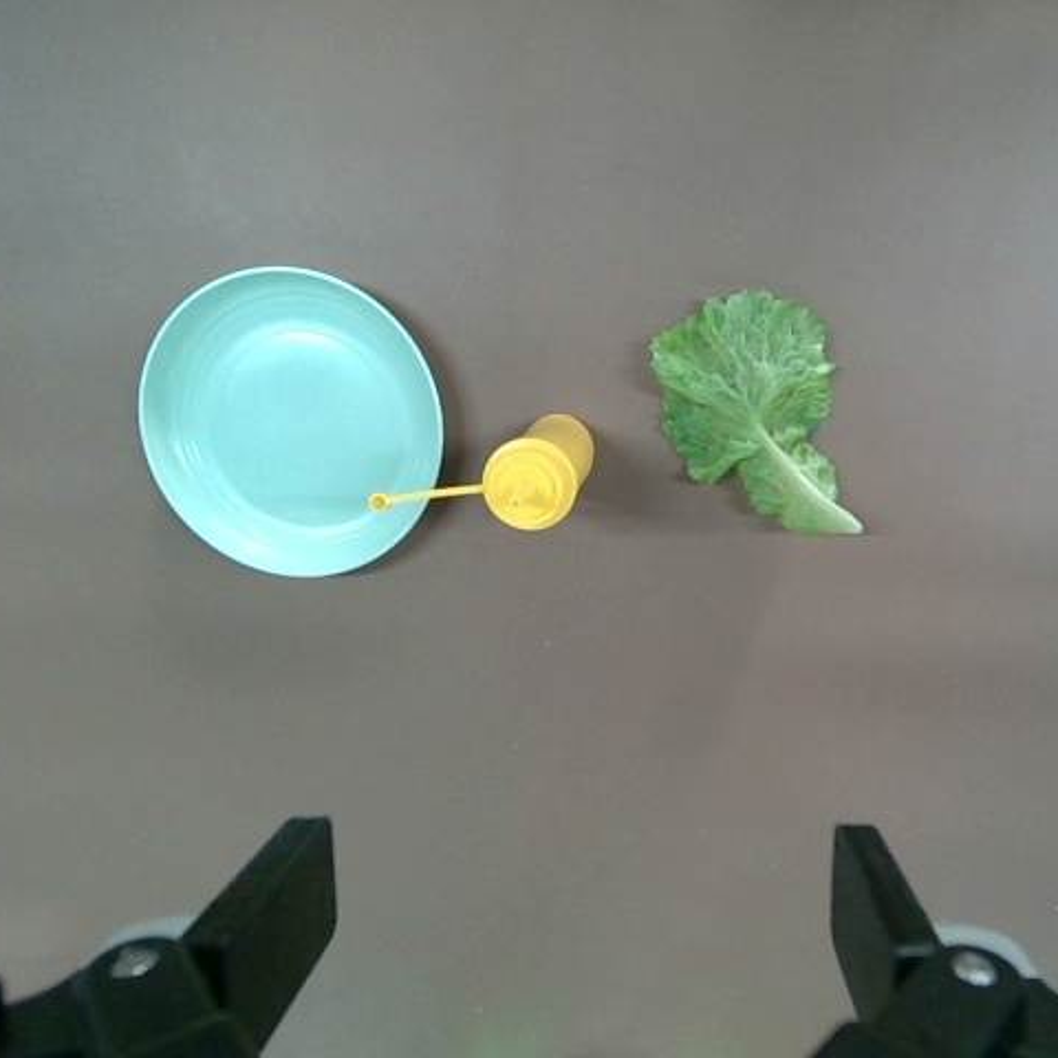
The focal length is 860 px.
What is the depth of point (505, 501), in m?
0.424
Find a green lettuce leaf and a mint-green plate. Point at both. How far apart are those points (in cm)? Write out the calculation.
Green lettuce leaf: pixel (741, 369), depth ≈ 53.7 cm
Mint-green plate: pixel (285, 402), depth ≈ 56.2 cm
Offset in the image plane ≈ 29.9 cm
Depth offset = 56.2 - 53.7 = 2.5 cm
Straight-line distance = √(offset in the image plane² + depth offset²) = √(29.9² + 2.5²) = 30.0 cm
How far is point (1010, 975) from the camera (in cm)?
10.3
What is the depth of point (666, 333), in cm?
54.0
